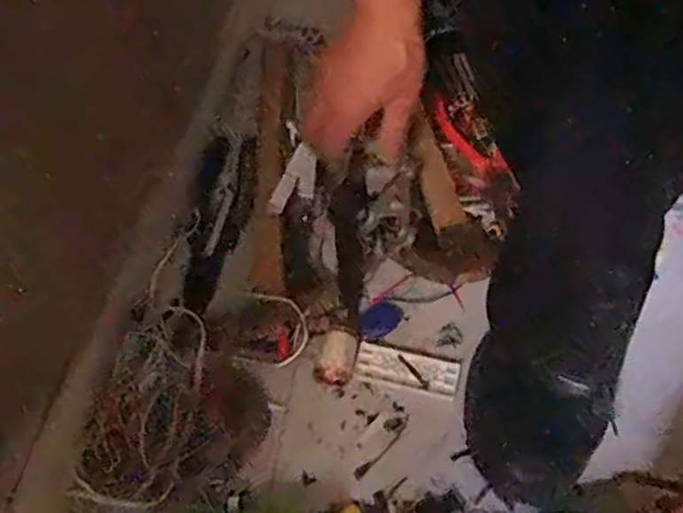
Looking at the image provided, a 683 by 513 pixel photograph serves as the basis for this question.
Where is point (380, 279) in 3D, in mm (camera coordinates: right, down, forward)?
(35, 21, 586)

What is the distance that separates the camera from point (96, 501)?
46.5cm

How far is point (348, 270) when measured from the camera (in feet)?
1.973

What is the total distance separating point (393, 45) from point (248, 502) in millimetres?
358

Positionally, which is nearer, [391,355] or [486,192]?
[391,355]

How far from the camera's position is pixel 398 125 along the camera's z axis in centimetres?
52.6

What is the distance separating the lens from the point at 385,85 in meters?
0.506

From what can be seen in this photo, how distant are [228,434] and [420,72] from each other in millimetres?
318

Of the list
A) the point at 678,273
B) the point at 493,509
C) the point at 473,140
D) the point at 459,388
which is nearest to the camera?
the point at 493,509

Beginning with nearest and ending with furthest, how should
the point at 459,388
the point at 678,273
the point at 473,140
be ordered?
the point at 459,388
the point at 678,273
the point at 473,140

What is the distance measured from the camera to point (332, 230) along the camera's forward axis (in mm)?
604

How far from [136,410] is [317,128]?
0.866 feet

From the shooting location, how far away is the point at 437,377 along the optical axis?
527 mm

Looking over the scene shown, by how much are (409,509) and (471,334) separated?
151 mm

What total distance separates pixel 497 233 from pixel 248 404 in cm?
26.8

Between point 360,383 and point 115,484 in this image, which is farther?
point 360,383

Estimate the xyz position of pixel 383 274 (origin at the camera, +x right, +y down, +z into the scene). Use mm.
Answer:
(38, 16, 587)

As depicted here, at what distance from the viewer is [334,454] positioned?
1.648 feet

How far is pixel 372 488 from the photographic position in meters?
0.486

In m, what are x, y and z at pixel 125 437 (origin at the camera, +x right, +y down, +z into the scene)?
(-0.162, 0.135, 0.494)

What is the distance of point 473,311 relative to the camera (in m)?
0.555

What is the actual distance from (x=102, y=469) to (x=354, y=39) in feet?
1.217

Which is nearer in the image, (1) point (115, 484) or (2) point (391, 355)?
(1) point (115, 484)
